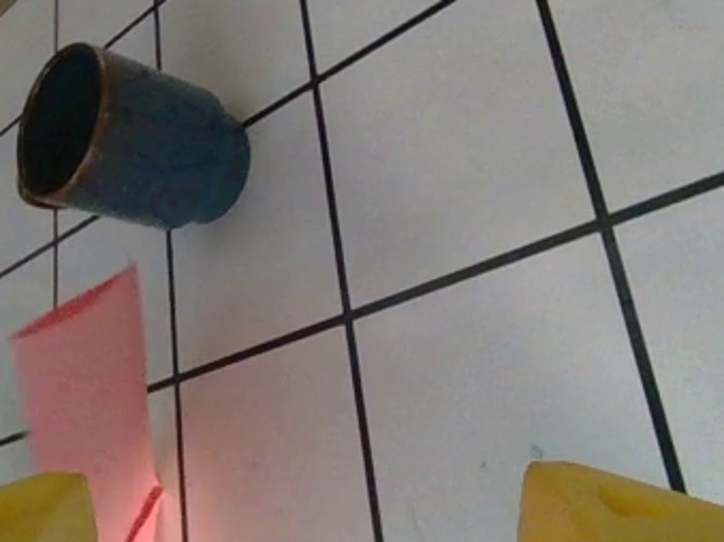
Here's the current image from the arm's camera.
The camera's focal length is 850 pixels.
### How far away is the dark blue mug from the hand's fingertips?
23.4 cm

